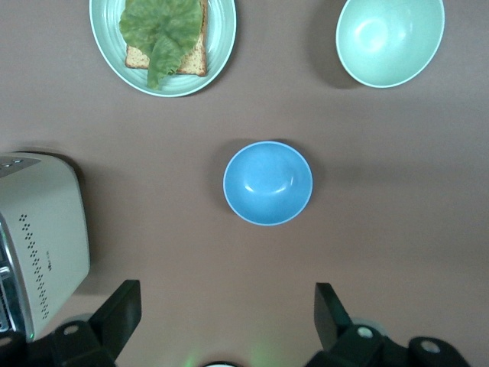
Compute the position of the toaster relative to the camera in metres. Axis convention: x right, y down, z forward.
-0.285, 0.101, 0.414
